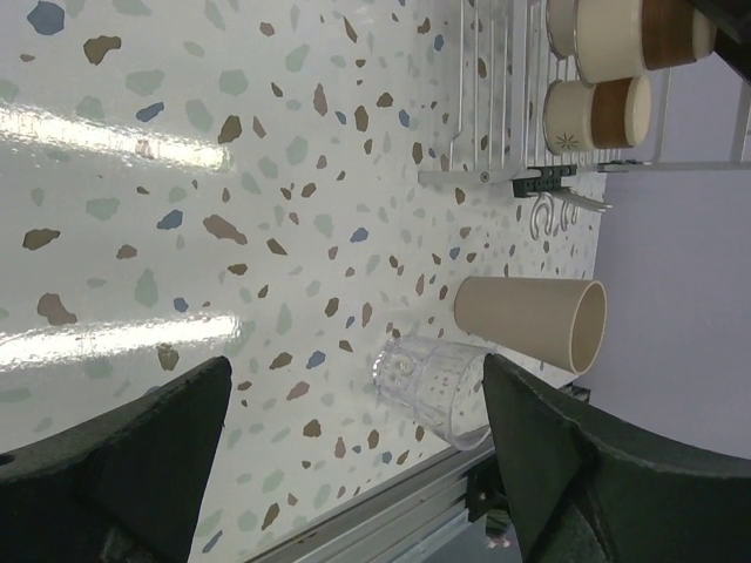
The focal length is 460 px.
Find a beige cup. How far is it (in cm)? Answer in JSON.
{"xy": [546, 319], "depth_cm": 40.1}
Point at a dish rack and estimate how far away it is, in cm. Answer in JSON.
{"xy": [518, 104], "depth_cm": 33.2}
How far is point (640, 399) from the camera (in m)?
0.779
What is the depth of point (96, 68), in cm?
22.0
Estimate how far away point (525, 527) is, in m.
0.109
